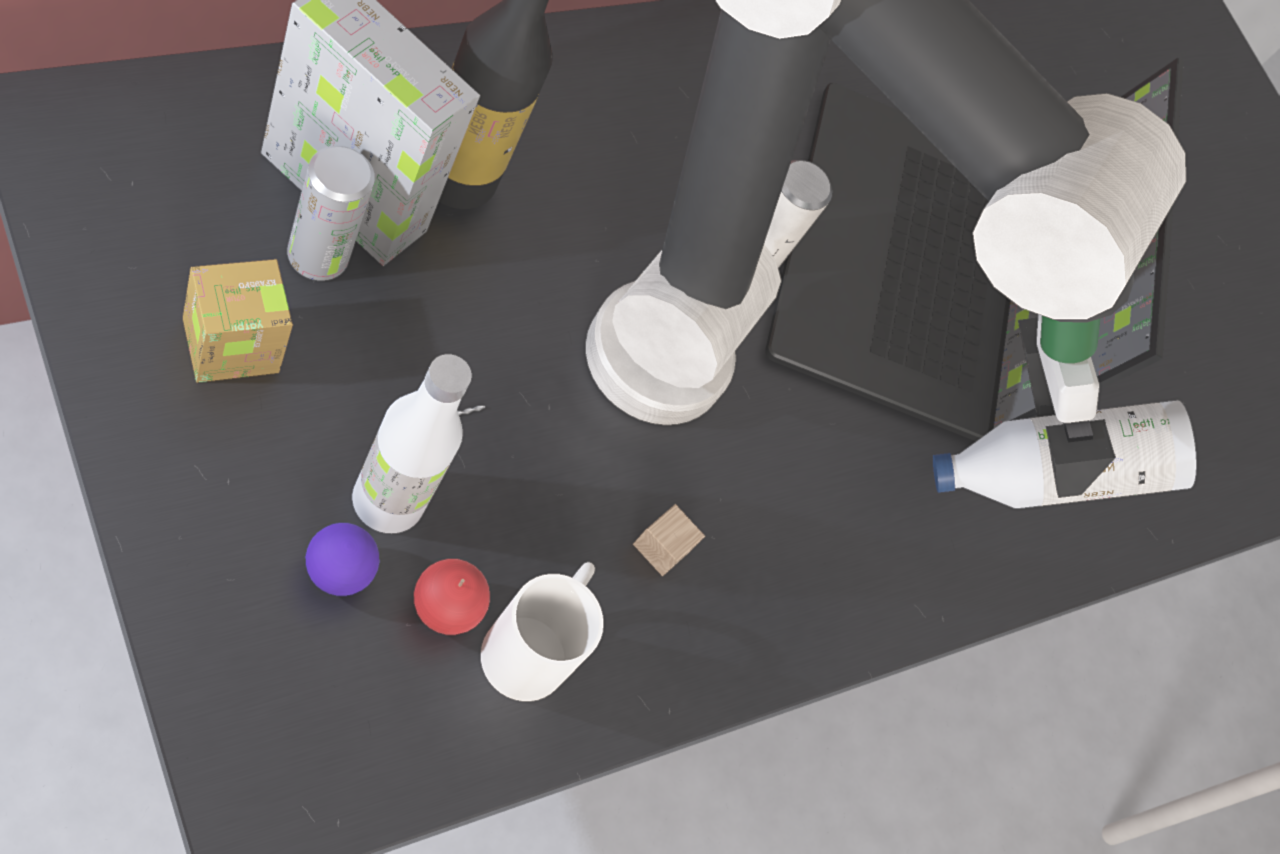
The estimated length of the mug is 0.11 meters.
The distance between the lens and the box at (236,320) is 1.24 meters.
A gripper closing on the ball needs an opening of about 0.05 meters.
